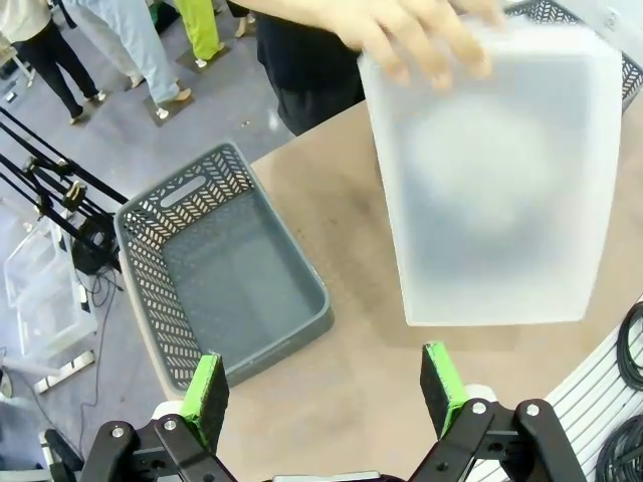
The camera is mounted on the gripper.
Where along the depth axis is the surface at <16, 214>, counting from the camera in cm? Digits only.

205

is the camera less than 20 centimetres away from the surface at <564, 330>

Nope.

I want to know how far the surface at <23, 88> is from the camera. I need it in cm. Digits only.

288

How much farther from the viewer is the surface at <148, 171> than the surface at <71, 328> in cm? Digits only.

46

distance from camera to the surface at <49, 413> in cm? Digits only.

141

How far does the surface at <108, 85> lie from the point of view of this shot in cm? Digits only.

238

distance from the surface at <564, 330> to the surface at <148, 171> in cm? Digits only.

204

